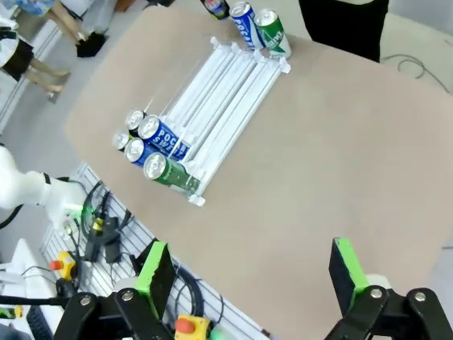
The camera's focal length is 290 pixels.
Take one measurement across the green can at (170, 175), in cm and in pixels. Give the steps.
Physical size ≈ 4.9 cm
Endpoints: (166, 184), (178, 162)
Size in the image = √((178 − 166)² + (184 − 162)²) = 25 px
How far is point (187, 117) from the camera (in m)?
0.712
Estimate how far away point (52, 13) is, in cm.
212.7
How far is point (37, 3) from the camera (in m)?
1.886
